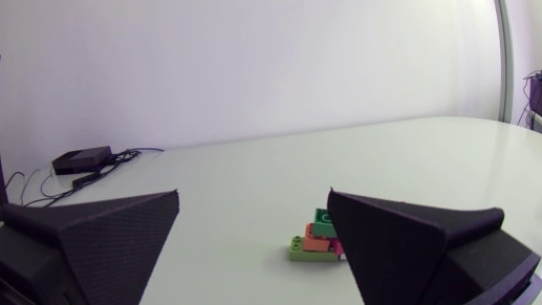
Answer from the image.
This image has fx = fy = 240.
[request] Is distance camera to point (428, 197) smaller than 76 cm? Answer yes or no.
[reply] yes
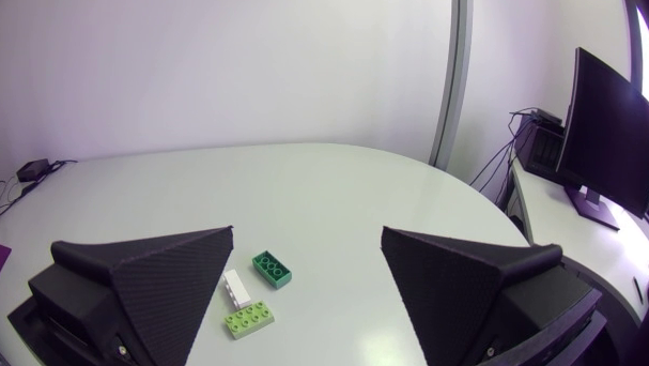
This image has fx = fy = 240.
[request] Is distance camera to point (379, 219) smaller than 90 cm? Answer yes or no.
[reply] yes
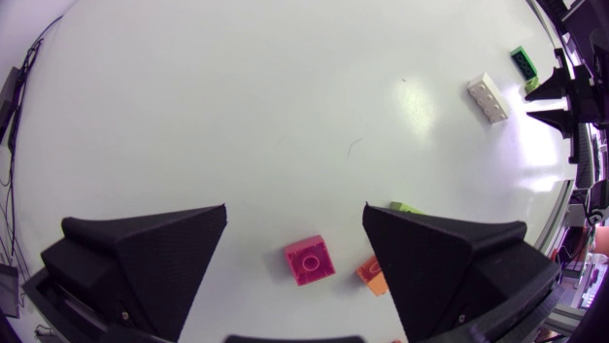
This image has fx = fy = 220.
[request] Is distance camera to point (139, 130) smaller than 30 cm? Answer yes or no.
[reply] yes
